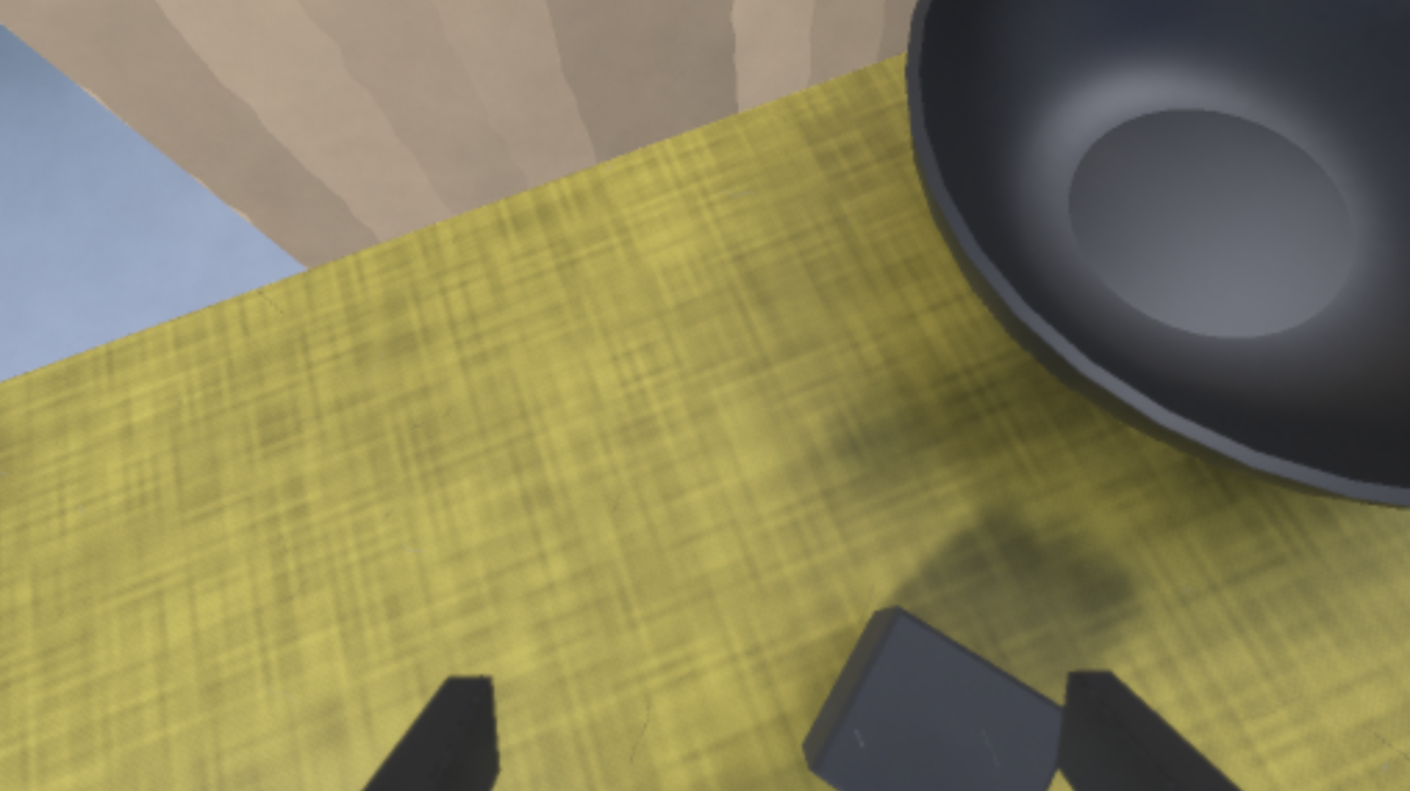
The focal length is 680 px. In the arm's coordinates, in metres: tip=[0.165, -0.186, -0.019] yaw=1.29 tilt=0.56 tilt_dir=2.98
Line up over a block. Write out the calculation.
Block: at (939, 745)
Going straight down, the gripper lands at: (775, 689)
Offset right in the picture ≈ 0.029 m
Offset up in the picture ≈ -0.007 m
Picture right, in the arm's axes = (cos(yaw), sin(yaw)) = (cos(1.29), sin(1.29)) = (0.277, 0.961)
Picture up, in the arm's axes = (-sin(yaw), cos(yaw)) = (-0.961, 0.277)
Move = offset right * picture right + offset up * picture up = 0.029 * (0.277, 0.961) + (-0.007) * (-0.961, 0.277) = (0.015, 0.026) m
New position = tip + move = (0.165, -0.186) + (0.015, 0.026) = (0.180, -0.160) m
Length of the move = sqrt(0.015^2 + 0.026^2) = 0.030 m
Lined up before moving (within 0.02 m)? 0.030 >= 0.02, so no
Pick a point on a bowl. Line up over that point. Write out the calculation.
Bowl: at (1236, 134)
Going straight down, the gripper lands at: (775, 689)
Offset right in the picture ≈ 0.137 m
Offset up in the picture ≈ 0.146 m
Picture right, in the arm's axes = (cos(yaw), sin(yaw)) = (cos(1.29), sin(1.29)) = (0.277, 0.961)
Picture up, in the arm's axes = (-sin(yaw), cos(yaw)) = (-0.961, 0.277)
Move = offset right * picture right + offset up * picture up = 0.137 * (0.277, 0.961) + 0.146 * (-0.961, 0.277) = (-0.102, 0.172) m
New position = tip + move = (0.165, -0.186) + (-0.102, 0.172) = (0.063, -0.014) m
Length of the move = sqrt((-0.102)^2 + 0.172^2) = 0.200 m
Lined up before moving (within 0.02 m)? 0.200 >= 0.02, so no
